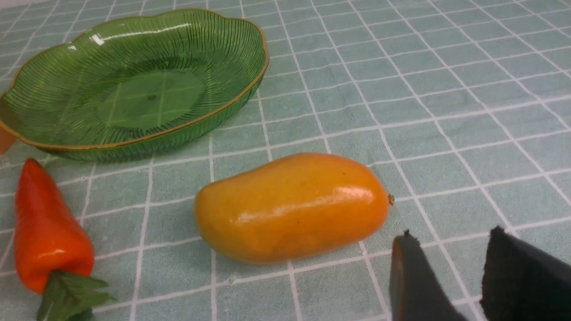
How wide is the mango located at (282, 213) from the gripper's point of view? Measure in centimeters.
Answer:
I'd put it at 6.3 centimeters.
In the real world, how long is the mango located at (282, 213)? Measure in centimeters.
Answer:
Probably 11.2 centimeters.
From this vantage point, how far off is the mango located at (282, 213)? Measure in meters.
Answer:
0.226 meters or so.
